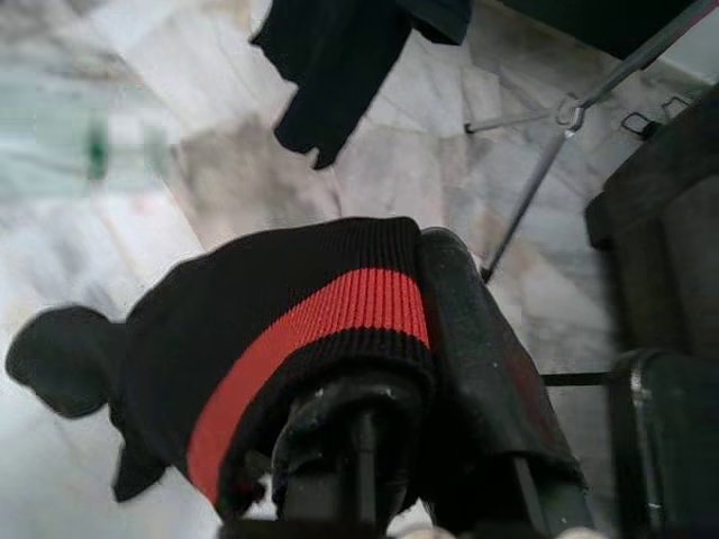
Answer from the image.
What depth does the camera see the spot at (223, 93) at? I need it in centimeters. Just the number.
90.4

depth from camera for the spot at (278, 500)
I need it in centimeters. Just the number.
7.1

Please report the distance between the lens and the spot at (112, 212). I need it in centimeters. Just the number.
73.7

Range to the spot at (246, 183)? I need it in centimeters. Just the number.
84.4

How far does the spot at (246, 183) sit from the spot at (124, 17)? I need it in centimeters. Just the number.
43.7

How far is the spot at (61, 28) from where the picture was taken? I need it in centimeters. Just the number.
84.5

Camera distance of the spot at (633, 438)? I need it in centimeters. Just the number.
46.3

